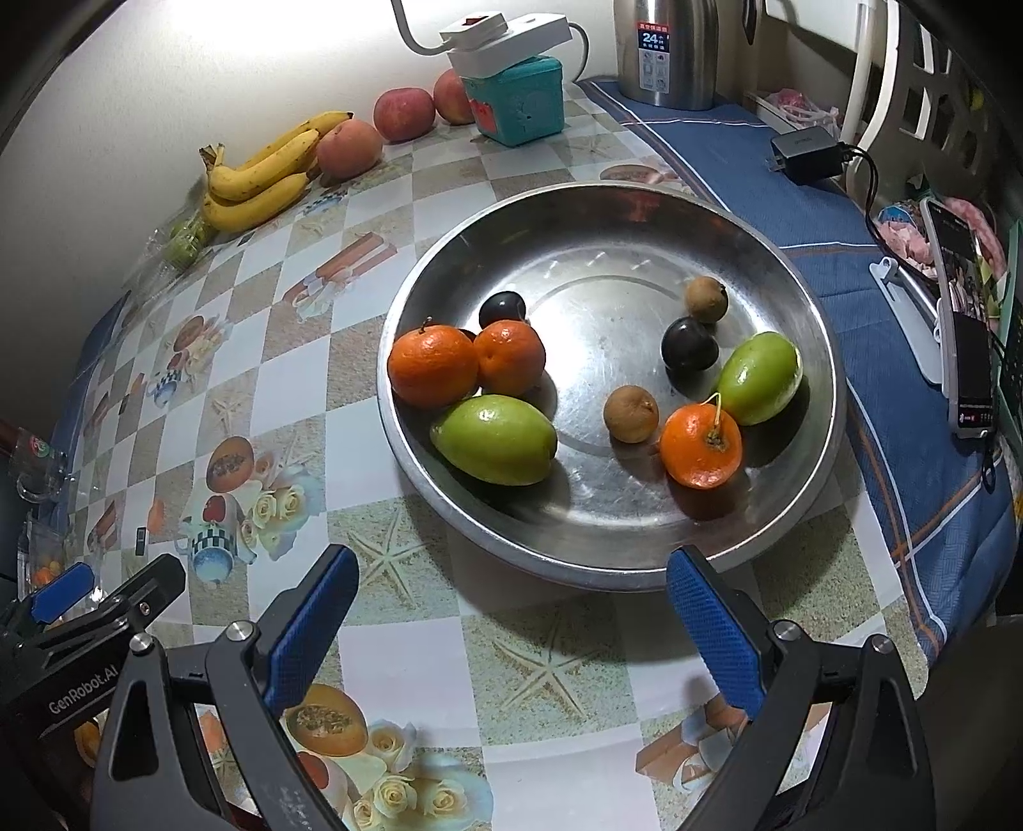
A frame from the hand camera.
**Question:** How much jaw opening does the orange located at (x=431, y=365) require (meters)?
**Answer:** 0.039 m

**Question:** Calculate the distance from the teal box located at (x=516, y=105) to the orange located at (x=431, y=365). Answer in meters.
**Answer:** 0.289 m

